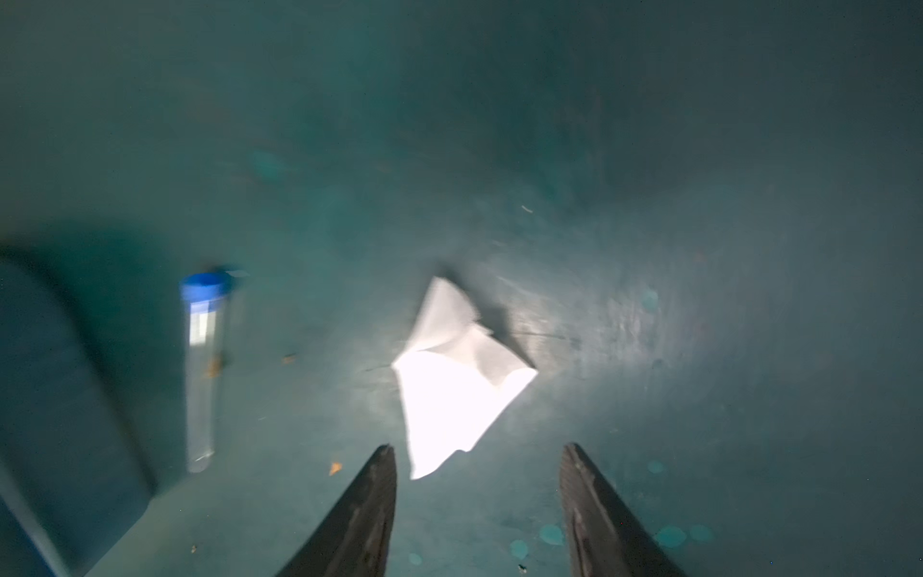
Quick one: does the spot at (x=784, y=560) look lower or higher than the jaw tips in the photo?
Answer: lower
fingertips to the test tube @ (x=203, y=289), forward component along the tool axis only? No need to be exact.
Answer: 11 cm
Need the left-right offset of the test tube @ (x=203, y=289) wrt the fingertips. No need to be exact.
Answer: 16 cm to the left
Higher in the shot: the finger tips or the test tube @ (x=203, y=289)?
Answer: the test tube @ (x=203, y=289)
